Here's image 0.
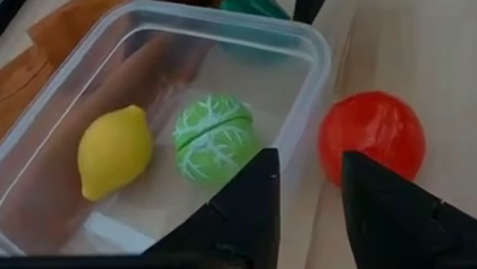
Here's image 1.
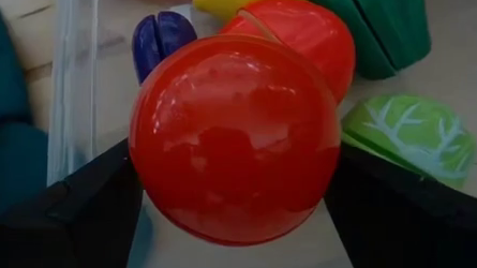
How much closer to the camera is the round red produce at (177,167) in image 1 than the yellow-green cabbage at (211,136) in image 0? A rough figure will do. 6 in
